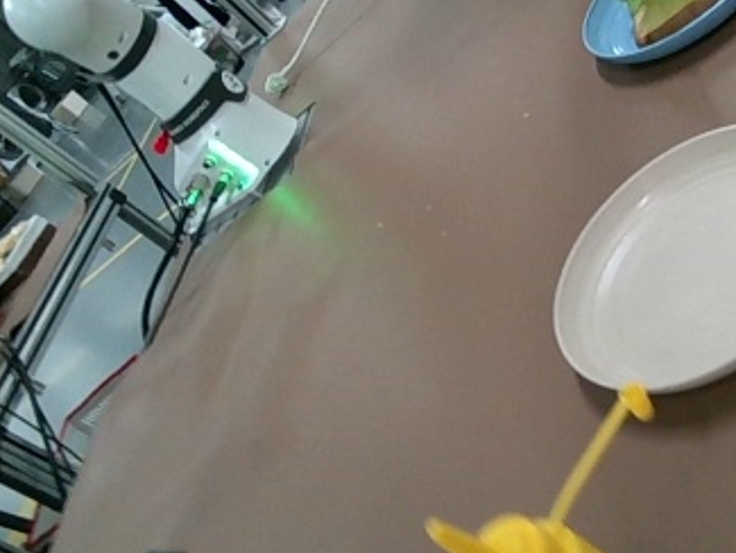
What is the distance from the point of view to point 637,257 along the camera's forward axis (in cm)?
56.5

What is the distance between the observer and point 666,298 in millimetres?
521

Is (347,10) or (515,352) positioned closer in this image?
(515,352)

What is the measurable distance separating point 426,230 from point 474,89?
210mm

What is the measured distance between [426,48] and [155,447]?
590 mm

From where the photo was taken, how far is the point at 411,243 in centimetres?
83.7

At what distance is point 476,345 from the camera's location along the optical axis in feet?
2.148

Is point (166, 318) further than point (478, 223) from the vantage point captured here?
Yes

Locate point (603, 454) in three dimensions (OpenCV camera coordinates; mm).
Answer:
(136, 103, 494)

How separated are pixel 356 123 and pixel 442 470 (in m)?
0.662

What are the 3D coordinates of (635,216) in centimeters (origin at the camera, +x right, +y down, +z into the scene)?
(18.4, -4.1, 58.5)

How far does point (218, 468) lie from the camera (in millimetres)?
843

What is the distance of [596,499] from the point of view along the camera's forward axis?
479 millimetres

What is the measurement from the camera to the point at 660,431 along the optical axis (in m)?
0.471

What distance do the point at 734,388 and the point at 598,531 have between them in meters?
0.107

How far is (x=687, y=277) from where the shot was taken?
51.8cm

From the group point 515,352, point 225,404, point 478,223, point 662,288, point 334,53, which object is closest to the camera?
point 662,288

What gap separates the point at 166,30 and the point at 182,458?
2.019 ft

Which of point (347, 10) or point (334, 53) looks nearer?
point (334, 53)

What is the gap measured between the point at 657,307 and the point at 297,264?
0.547 metres

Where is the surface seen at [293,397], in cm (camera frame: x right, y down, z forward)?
(-6.5, 11.0, 81.9)

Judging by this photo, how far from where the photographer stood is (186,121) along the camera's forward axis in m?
1.284

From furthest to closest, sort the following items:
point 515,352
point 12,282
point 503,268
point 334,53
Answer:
point 12,282 > point 334,53 > point 503,268 > point 515,352
